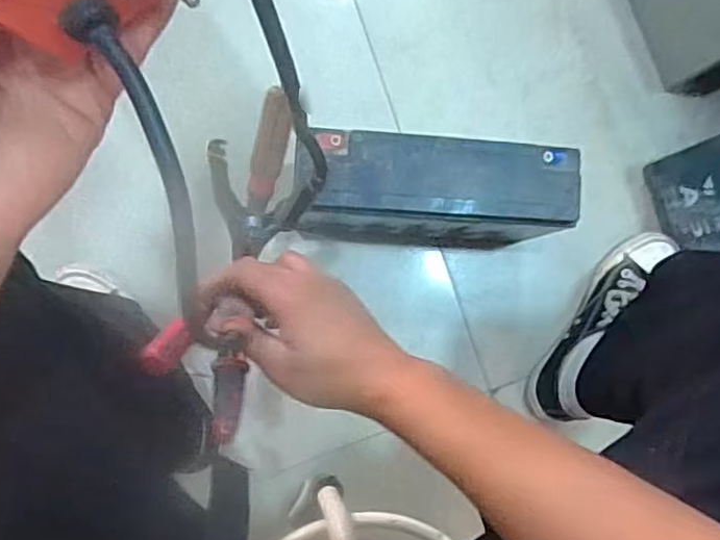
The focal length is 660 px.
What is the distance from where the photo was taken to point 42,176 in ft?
0.90

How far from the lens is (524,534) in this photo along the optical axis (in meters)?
0.34

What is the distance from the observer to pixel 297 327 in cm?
39.8

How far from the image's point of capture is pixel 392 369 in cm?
39.0

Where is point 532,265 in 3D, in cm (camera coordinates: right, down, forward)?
(20.6, -0.5, 78.4)

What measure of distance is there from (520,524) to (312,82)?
1.838ft

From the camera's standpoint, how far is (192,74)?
0.73 m

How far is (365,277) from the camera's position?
0.76 metres

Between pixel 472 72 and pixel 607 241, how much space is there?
25.7 cm

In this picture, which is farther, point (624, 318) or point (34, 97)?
point (624, 318)

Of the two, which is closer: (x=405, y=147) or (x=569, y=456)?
(x=569, y=456)

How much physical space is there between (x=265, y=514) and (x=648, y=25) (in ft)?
2.34

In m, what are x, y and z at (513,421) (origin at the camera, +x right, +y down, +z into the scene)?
(0.084, 0.084, 0.360)

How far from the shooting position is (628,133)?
2.600 feet

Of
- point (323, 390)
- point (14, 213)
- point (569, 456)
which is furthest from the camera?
point (323, 390)

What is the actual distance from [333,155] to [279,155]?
7.1 cm

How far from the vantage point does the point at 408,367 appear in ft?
1.29

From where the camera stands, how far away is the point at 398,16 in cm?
76.8

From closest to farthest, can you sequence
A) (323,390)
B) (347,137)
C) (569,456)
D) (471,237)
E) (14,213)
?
1. (14,213)
2. (569,456)
3. (323,390)
4. (347,137)
5. (471,237)

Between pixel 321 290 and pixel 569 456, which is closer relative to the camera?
pixel 569 456

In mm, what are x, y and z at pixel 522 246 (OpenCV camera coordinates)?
(193, -28, 783)

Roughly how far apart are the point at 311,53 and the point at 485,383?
1.398ft

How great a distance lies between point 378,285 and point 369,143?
0.716 ft
